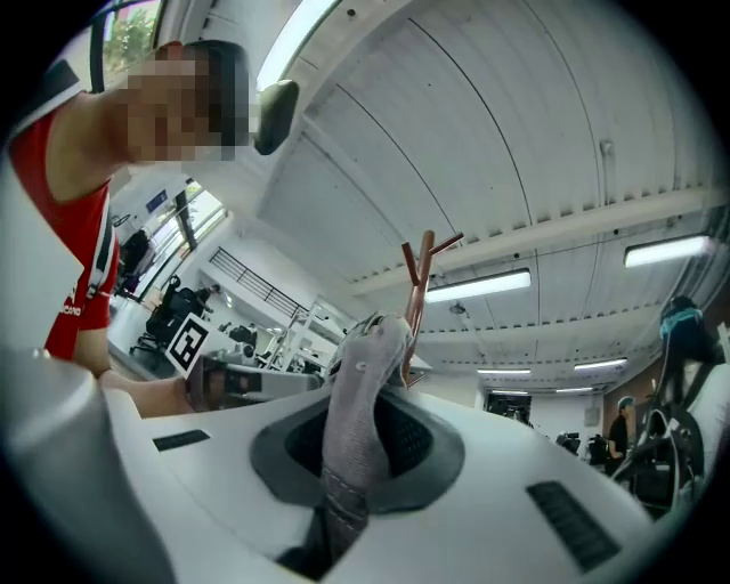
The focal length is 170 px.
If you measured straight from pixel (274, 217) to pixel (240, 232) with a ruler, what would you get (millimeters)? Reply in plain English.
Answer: The distance from pixel (274, 217) to pixel (240, 232) is 3624 millimeters.
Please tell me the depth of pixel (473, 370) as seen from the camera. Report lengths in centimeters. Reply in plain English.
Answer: Relative to the camera, pixel (473, 370) sits at a depth of 412.2 centimeters.
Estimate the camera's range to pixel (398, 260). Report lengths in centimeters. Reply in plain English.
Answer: The estimated depth of pixel (398, 260) from the camera is 219.1 centimeters.
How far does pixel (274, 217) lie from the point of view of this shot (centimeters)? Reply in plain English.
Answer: From the lens, pixel (274, 217) is about 226.3 centimeters away.
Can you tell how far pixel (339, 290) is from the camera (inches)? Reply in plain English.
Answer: The camera sees pixel (339, 290) at a depth of 121.0 inches.
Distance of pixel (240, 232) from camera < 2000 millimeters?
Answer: No.
